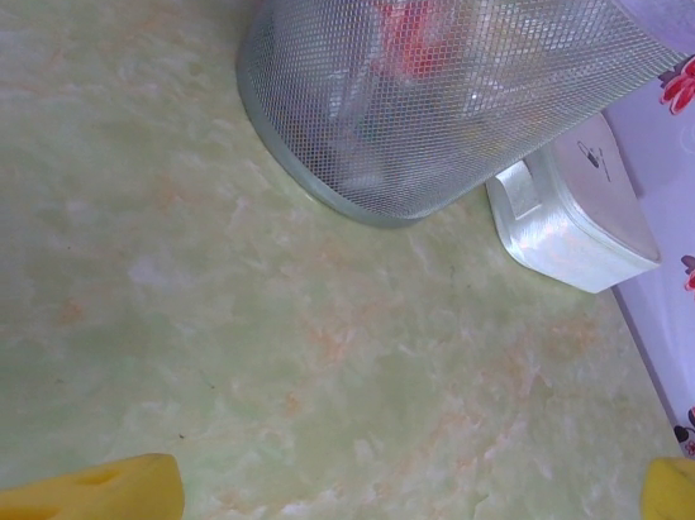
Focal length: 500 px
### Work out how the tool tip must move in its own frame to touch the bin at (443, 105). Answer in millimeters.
Right 18 mm, then up 24 mm, then forward 264 mm

